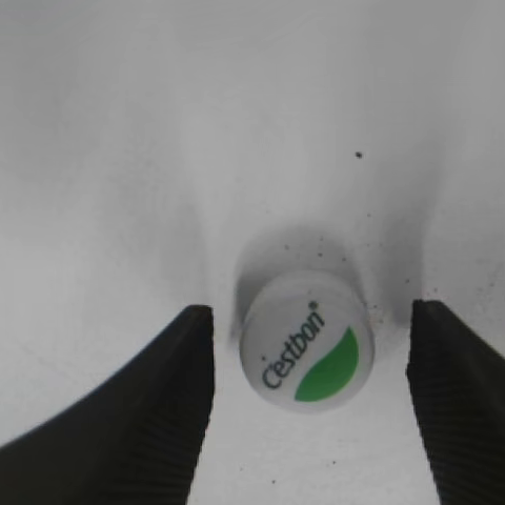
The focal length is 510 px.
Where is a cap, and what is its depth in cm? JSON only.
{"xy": [308, 355], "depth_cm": 11.2}
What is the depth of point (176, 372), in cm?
9.1
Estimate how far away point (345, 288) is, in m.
0.115
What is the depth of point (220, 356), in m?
0.124
